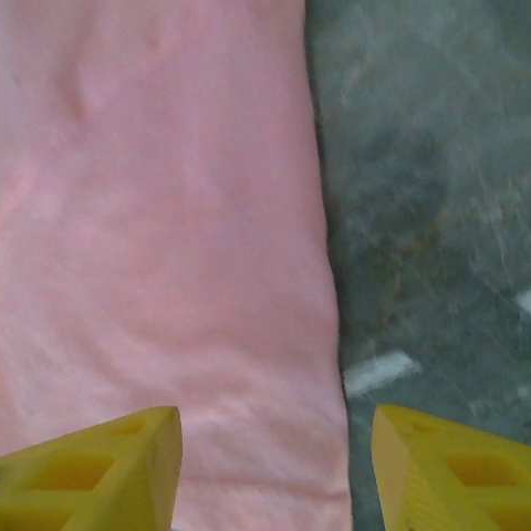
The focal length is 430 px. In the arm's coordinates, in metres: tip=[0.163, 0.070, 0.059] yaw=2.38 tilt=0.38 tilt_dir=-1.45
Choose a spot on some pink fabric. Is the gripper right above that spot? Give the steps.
Pink fabric: pixel (121, 253)
Spot straight below the gripper: (319, 342)
Error right in the image: about -0.069 m
Error up in the image: about 0.024 m
Image right, in the arm's axes = (cos(yaw), sin(yaw)) = (cos(2.38), sin(2.38)) = (-0.724, 0.690)
Image up, in the arm's axes = (-sin(yaw), cos(yaw)) = (-0.690, -0.724)
Move = error right * image right + error up * image up = -0.069 * (-0.724, 0.690) + 0.024 * (-0.690, -0.724) = (0.033, -0.065) m
Target = tip + move = (0.163, 0.070) + (0.033, -0.065) = (0.196, 0.005) m
Distance to move = sqrt(0.033^2 + (-0.065)^2) = 0.073 m
Lined up (within 0.02 m)? 0.073 >= 0.02, so no
